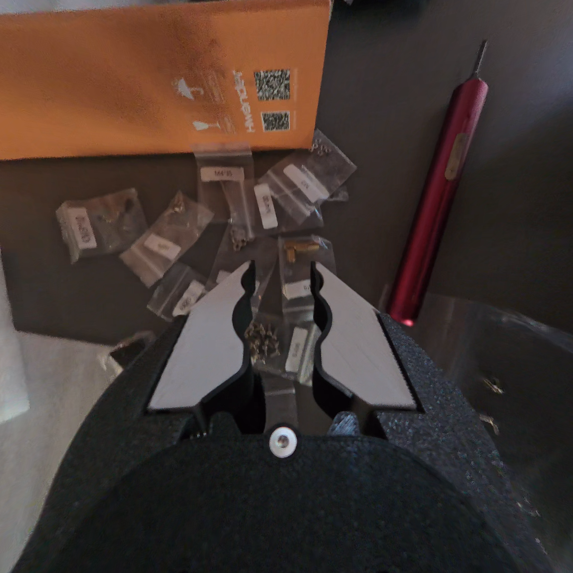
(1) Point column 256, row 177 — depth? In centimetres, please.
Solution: 17.0 cm.
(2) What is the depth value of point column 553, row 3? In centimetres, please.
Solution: 17.3 cm.
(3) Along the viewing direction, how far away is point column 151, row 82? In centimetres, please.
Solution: 11.2 cm.
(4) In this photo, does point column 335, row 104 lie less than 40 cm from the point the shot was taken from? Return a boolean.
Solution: True
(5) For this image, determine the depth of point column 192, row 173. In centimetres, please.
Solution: 17.3 cm.
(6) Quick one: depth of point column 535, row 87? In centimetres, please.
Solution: 17.2 cm.
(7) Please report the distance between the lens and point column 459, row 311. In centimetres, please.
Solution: 16.9 cm.
